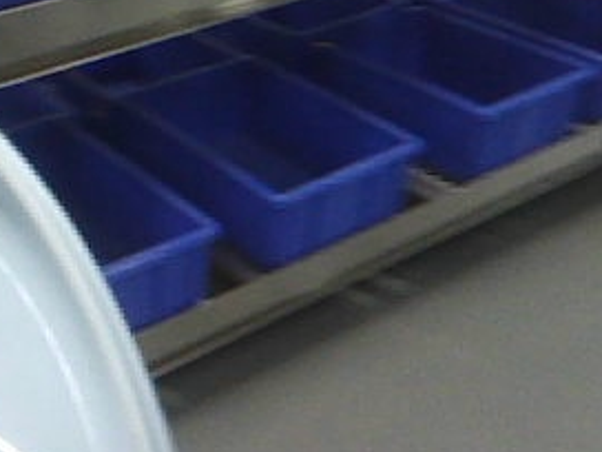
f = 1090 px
Q: In three-dimensional space, how far apart are the point at <583, 176> and the point at <3, 202> in meters? Tell me briefly.
A: Approximately 2.67 metres.
Q: In three-dimensional space, how far apart are the point at <162, 322> and the point at <253, 160> in meters? Tell me briefly.
A: Approximately 0.59 metres.
Q: In three-dimensional space, how far apart are the point at <344, 269> and the point at <284, 80> in meters? Tell me briefly.
A: Approximately 0.44 metres.
Q: Order the point at <162, 322> and the point at <583, 176> by distance to the camera: which is closest? Tell me briefly.
A: Should be the point at <162, 322>.
Q: Estimate how far from the lens the point at <253, 160> is. Answer in meters. Tell me briefly.
A: I'd estimate 2.26 metres.
Q: What's the z-distance of the point at <344, 269> from the camera in meters? Tell me briefly.
A: Approximately 2.04 metres.
